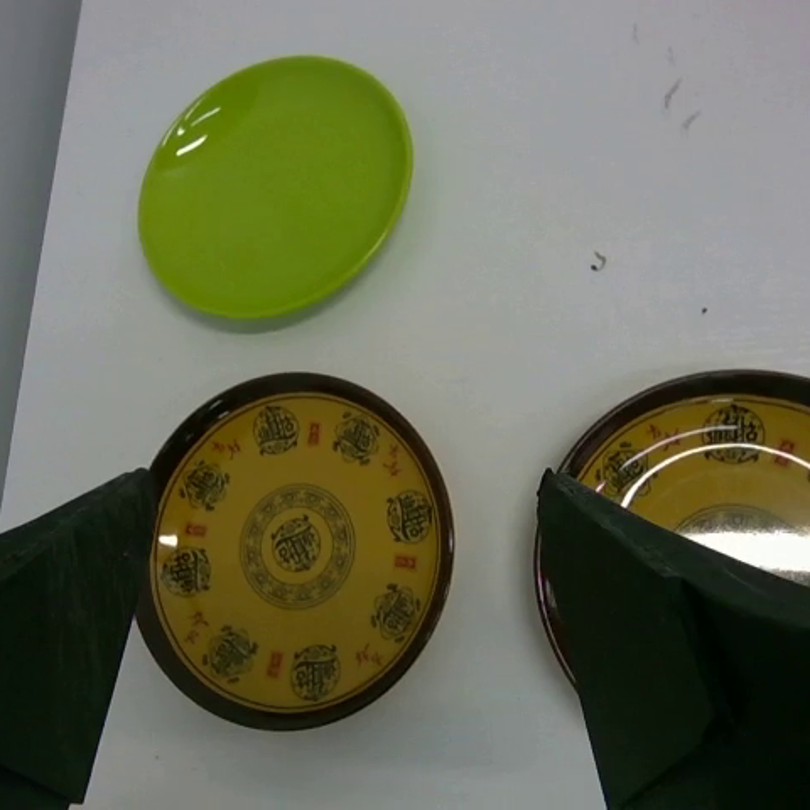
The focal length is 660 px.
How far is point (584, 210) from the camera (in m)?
0.30
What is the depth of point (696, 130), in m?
0.30
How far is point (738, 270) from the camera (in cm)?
27.8
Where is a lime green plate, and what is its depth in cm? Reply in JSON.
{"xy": [275, 183], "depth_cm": 35.0}
